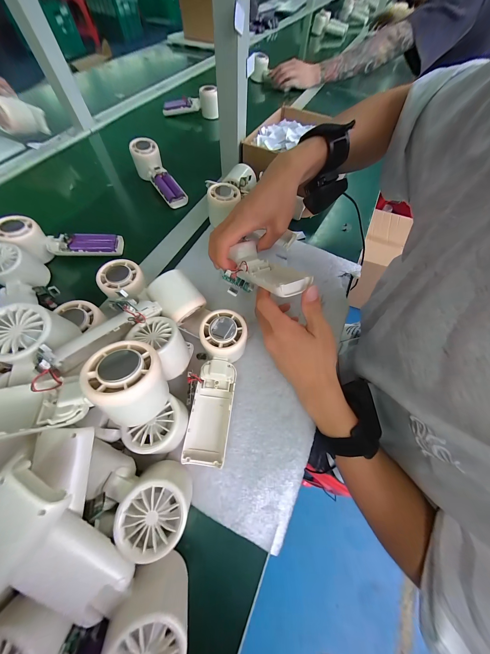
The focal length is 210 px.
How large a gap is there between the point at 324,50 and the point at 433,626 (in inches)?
83.68

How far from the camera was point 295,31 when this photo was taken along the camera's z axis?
1.462m

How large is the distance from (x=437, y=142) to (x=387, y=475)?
38.5 centimetres

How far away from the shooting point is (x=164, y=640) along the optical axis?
0.465ft

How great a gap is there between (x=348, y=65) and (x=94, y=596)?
131.0 cm

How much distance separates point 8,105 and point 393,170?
2.376 feet

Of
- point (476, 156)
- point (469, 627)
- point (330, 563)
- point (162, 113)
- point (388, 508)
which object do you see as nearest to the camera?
point (469, 627)

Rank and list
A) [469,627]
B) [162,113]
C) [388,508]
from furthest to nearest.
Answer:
[162,113]
[388,508]
[469,627]

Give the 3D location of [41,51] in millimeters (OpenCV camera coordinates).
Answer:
(-415, -560, 425)

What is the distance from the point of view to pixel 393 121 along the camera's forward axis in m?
0.272

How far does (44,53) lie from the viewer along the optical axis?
427 millimetres

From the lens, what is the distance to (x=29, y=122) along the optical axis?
1.437 ft

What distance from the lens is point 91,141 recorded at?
552 millimetres

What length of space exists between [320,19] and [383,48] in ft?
2.677

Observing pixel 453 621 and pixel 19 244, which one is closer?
pixel 453 621

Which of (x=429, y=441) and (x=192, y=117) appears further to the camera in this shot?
(x=192, y=117)

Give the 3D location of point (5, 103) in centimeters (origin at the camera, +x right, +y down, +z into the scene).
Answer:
(-47.8, -44.6, 41.8)

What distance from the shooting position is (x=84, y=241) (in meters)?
0.347

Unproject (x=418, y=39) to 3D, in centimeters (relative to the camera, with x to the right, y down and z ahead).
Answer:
(54.0, -89.5, 65.2)

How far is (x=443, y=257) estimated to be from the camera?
21.1cm

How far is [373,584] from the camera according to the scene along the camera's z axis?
2.322 ft

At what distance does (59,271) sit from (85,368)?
0.320 metres
